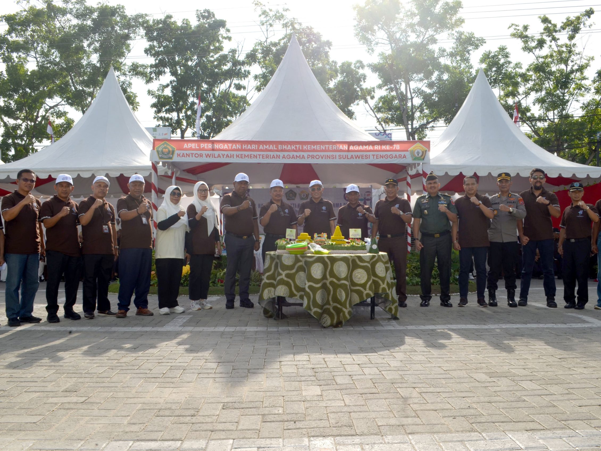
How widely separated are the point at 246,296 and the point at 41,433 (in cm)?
532

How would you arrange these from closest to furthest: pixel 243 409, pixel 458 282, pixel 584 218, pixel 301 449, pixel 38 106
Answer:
pixel 301 449 → pixel 243 409 → pixel 584 218 → pixel 458 282 → pixel 38 106

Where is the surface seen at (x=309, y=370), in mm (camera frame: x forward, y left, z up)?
(4304, -81, -1243)

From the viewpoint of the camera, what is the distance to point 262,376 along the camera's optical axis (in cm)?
411

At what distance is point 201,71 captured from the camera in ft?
104

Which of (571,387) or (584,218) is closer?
(571,387)

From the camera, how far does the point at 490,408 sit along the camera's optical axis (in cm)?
333

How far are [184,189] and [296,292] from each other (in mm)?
9893

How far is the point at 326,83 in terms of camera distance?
3160cm

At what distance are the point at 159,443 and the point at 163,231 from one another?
496 centimetres

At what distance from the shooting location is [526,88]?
91.2 ft

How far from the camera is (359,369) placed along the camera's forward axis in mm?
4338

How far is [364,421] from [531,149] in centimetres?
1297

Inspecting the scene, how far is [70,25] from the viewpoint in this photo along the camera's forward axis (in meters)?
31.1

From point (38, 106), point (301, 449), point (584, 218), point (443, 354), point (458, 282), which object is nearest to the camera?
point (301, 449)

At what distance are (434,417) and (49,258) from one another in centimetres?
563

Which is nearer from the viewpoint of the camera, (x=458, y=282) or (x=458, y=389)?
(x=458, y=389)

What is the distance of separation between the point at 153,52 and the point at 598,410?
3332 cm

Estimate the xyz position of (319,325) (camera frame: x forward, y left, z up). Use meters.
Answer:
(6.52, -0.24, -1.30)

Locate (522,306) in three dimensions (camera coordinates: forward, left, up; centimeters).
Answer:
(813, -359, -132)

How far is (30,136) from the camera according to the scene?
95.4 ft

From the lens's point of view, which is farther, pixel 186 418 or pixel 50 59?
pixel 50 59

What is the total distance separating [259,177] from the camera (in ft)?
46.9
